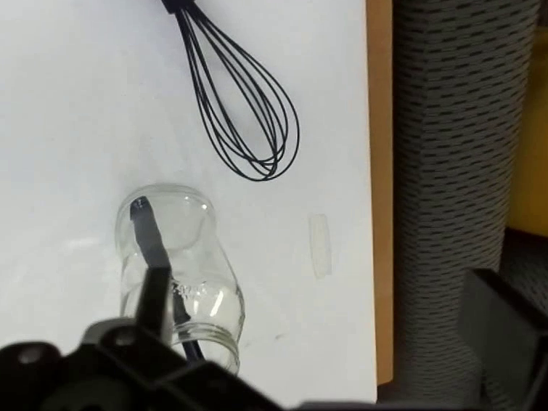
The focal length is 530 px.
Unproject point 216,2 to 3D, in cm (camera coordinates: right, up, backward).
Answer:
(-4.1, 14.4, -38.2)

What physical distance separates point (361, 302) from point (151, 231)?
0.890ft

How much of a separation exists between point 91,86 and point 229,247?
194 millimetres

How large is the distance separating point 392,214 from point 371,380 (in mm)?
219

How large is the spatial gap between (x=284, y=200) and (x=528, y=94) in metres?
0.349

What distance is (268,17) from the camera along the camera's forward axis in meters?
0.397

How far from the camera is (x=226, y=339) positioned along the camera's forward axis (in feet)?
1.059

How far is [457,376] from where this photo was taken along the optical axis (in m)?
0.793

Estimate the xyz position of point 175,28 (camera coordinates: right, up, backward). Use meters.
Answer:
(-0.071, 0.127, -0.383)

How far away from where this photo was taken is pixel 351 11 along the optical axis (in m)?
0.410

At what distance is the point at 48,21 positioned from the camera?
14.10 inches

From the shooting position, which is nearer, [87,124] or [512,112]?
[87,124]

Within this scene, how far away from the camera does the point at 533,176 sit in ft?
2.381

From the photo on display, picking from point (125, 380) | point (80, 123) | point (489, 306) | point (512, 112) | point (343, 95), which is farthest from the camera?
point (512, 112)

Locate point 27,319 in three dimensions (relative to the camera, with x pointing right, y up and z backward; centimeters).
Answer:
(-23.0, -10.6, -47.5)

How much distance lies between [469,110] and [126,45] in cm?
34.7

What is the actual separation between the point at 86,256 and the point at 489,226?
1.511 ft

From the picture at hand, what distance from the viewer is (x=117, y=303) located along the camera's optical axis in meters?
0.495

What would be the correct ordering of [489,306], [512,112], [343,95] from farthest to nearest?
[512,112] > [343,95] > [489,306]

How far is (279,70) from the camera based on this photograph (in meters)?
0.420

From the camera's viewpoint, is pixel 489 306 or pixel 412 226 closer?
pixel 489 306

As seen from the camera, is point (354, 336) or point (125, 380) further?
point (354, 336)

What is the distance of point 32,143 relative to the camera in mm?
395
